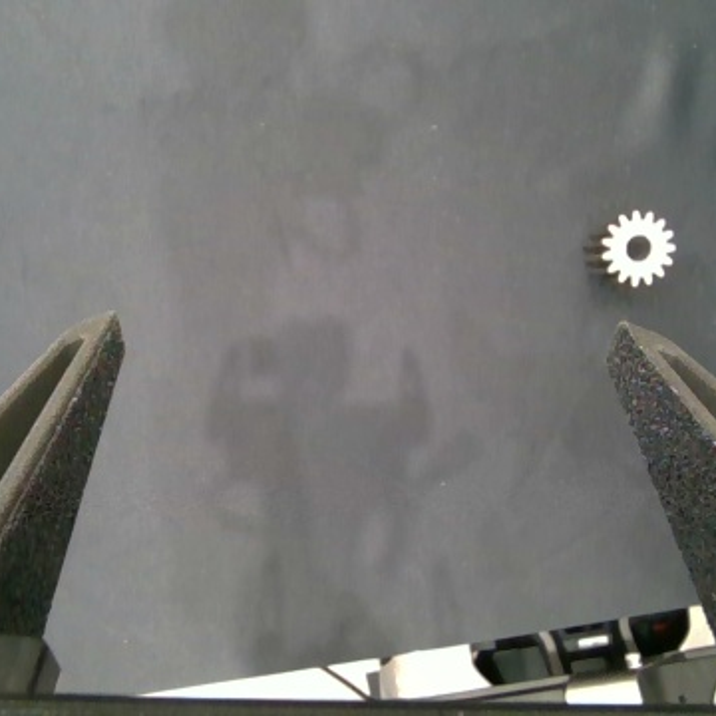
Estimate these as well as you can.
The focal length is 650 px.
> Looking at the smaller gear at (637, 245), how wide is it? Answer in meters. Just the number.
0.038
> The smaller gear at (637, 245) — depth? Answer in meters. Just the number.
0.374
